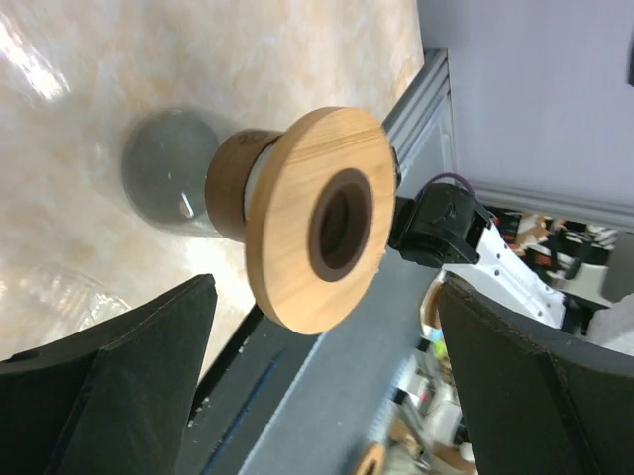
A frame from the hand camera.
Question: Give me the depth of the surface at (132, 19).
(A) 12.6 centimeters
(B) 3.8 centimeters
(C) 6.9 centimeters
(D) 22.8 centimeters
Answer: (D)

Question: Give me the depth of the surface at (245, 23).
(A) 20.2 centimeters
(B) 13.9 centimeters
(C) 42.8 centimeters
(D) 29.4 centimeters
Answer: (D)

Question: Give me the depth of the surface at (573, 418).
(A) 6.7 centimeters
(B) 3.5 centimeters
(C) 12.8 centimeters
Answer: (A)

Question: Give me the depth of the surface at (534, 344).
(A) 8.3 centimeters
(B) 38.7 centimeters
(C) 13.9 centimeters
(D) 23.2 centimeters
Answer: (A)

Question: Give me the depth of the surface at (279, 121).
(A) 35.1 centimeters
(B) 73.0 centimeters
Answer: (A)

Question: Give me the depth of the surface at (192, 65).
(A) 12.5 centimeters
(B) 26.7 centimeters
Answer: (B)

